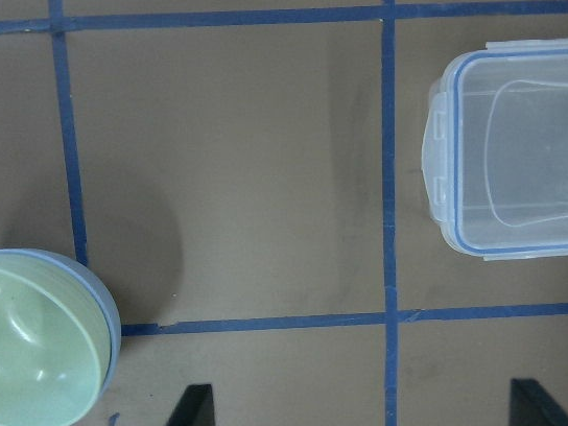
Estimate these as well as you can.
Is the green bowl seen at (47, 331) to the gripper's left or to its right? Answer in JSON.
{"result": "left"}
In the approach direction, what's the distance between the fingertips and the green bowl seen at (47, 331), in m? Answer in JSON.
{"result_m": 0.223}
